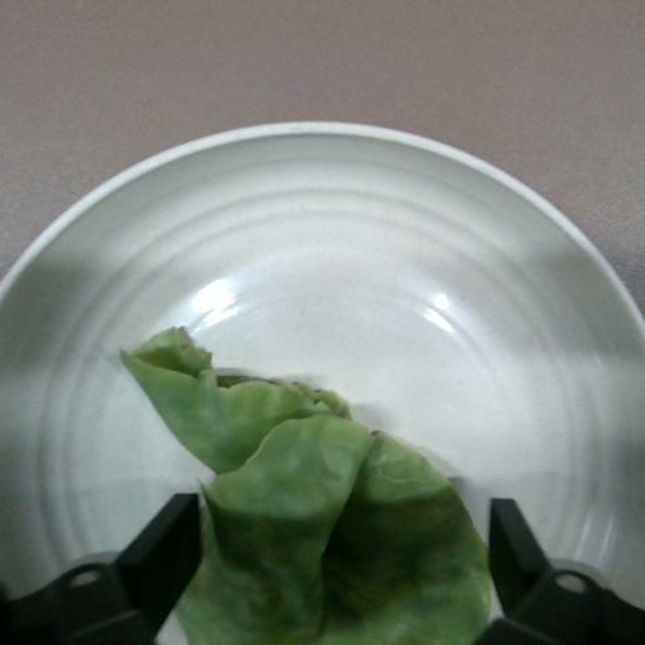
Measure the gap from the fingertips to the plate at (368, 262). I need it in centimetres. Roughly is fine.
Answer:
8 cm
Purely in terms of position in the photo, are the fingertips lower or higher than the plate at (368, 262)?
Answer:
lower
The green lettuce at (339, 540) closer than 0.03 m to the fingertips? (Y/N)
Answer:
Y
